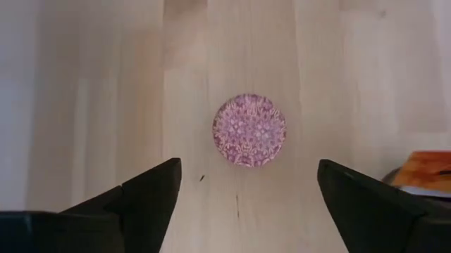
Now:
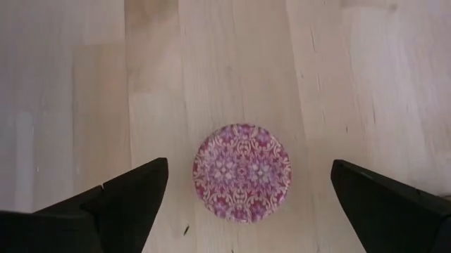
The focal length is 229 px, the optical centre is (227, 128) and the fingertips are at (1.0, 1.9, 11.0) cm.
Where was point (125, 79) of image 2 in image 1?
[161, 57]
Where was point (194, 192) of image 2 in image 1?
[213, 141]
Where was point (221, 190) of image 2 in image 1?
[233, 141]
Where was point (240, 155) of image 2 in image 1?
[249, 117]
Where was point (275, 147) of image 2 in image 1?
[276, 113]
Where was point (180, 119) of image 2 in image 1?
[203, 88]
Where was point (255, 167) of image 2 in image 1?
[260, 126]
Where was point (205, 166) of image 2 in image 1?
[222, 123]
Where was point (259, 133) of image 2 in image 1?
[264, 102]
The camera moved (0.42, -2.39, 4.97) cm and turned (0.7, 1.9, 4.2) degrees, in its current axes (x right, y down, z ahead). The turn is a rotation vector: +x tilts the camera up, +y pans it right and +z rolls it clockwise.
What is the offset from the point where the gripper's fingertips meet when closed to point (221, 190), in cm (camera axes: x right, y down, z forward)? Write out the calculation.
Match in image 1: (233, 141)
Lens distortion: small
With the camera's turn undone = (233, 141) rotated by (-0.7, -1.9, -4.2) degrees = (226, 144)
Shift in y = 144 − 190 = -46 px
Pixels from centre = 144 − 128 = 16 px
Depth = (focal length × move down − pixels from centre × move ahead) / shift = (229 × (-2.39) − 16 × 4.97) / (-46) = (-547.31 − 79.52) / (-46) = -626.83 / (-46) = 13.6 cm
Right of the camera = (x − centre x) × depth / focal length = (221 − 227) × 13.6 / 229 = -0.4 cm
Down from the camera = (y − centre y) × depth / focal length = (190 − 128) × 13.6 / 229 = 3.7 cm
Offset = (right, down, depth) − fingertips = (-0.4, 3.7, 13.6) − (1.0, 1.9, 11.0) = (-1.4, 1.8, 2.6) cm
If I closed now, would that point be between the fingertips? no
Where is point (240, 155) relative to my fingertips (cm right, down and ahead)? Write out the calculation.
Match in image 1: (249, 117)
Lens distortion: small
With the camera's turn undone = (249, 117) rotated by (-0.7, -1.9, -4.2) degrees = (241, 119)
Shift in y = 119 − 155 = -36 px
Pixels from centre = 119 − 128 = -9 px
Depth = (focal length × move down − pixels from centre × move ahead) / shift = (229 × (-2.39) − (-9) × 4.97) / (-36) = (-547.31 − (-44.73)) / (-36) = -502.58 / (-36) = 14.0 cm
Right of the camera = (x − centre x) × depth / focal length = (240 − 227) × 14.0 / 229 = 0.8 cm
Down from the camera = (y − centre y) × depth / focal length = (155 − 128) × 14.0 / 229 = 1.7 cm
Offset = (right, down, depth) − fingertips = (0.8, 1.7, 14.0) − (1.0, 1.9, 11.0) = (-0.2, -0.2, 3.0) cm
If I closed now, would that point be between the fingertips? no
